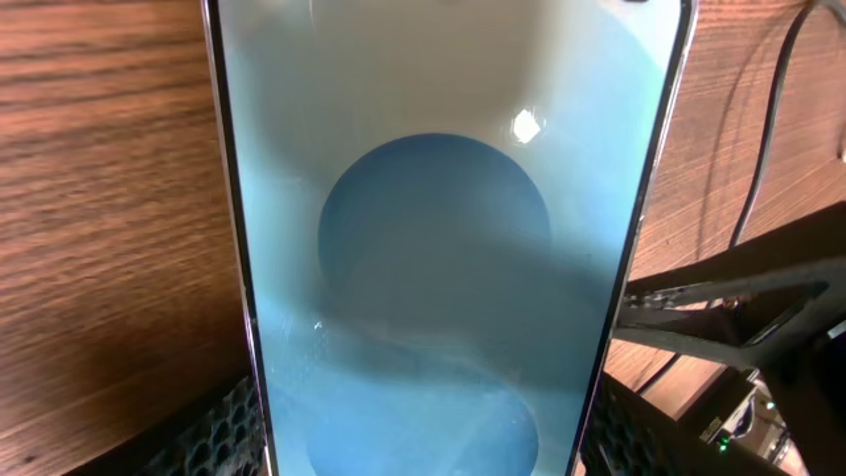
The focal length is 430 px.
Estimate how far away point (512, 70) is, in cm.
6.2
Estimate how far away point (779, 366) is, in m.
0.139
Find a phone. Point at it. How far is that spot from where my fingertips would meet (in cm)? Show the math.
Where the fingertips would meet: at (419, 391), depth ≈ 9.5 cm
Phone: at (442, 124), depth ≈ 6.4 cm
Ahead = object depth − fingertip depth = 6.4 − 9.5 = -3.1 cm
Right of the fingertips ≈ 0.4 cm
Down from the fingertips ≈ -5.1 cm
Straight-line distance = √(ahead² + right² + down²) = √((-3.1)² + 0.4² + (-5.1)²) = 6.0 cm
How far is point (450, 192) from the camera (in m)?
0.068
